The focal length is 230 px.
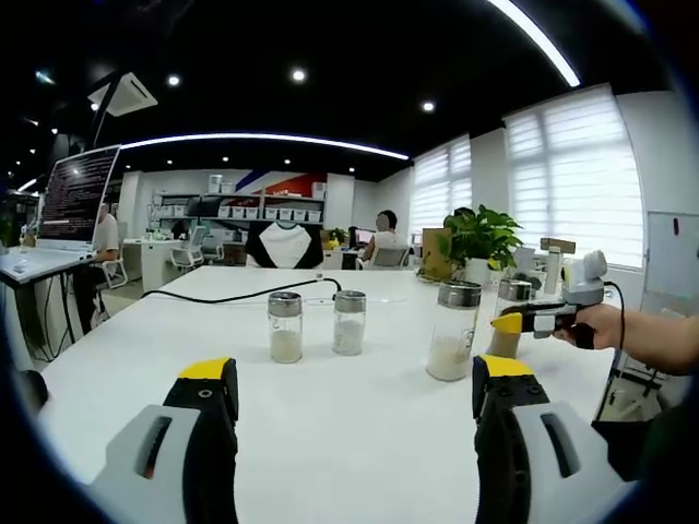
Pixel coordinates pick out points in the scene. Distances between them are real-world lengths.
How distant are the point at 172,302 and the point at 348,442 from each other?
51.1 cm

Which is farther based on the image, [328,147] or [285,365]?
[328,147]

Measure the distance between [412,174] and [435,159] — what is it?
73.6 centimetres

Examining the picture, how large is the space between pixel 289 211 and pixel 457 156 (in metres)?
3.485

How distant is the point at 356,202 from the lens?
5564 mm

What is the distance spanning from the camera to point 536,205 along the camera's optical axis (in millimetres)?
1846

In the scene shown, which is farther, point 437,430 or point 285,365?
point 285,365

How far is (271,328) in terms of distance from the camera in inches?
10.72

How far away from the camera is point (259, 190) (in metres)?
4.813

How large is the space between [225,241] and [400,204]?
376.1 cm

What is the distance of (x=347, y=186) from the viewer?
521.9 cm

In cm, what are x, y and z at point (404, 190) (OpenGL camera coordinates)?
(96.3, 141.9, -448.8)

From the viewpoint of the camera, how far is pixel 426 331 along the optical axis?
417mm

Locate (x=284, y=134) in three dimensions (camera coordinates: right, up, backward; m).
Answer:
(-1.143, 1.958, -3.090)

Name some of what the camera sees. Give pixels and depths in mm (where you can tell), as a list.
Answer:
- laptop (66, 207)
- black cable (209, 301)
- potted plant (481, 240): 821 mm
- taller jar (452, 331): 241 mm

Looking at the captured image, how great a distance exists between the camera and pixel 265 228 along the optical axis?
4.208 ft

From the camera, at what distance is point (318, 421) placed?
0.172 meters

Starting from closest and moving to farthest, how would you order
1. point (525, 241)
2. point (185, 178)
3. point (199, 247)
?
point (525, 241) < point (199, 247) < point (185, 178)
